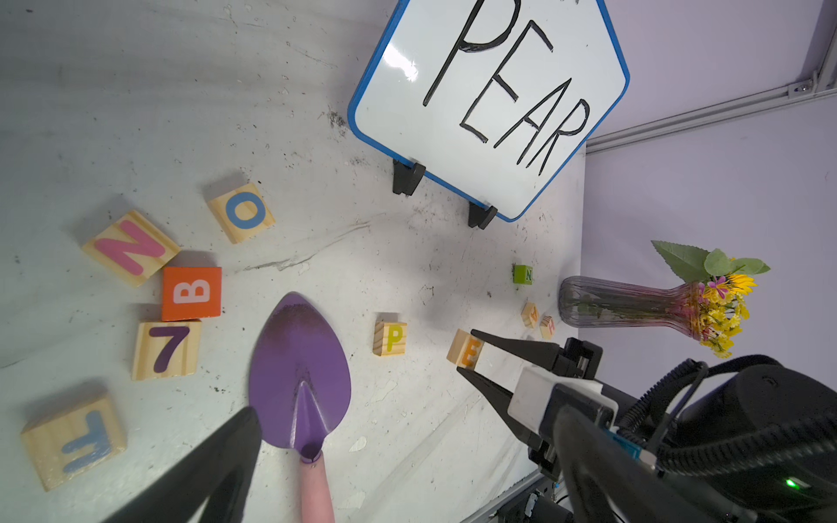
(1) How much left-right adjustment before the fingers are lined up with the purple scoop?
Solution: left: 8.0 cm
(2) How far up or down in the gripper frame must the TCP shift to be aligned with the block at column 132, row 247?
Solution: up: 2.0 cm
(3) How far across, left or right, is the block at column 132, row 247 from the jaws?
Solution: left: 15.3 cm
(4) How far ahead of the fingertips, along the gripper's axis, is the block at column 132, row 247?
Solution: around 8.3 cm
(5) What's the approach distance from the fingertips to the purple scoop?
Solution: around 8.9 cm
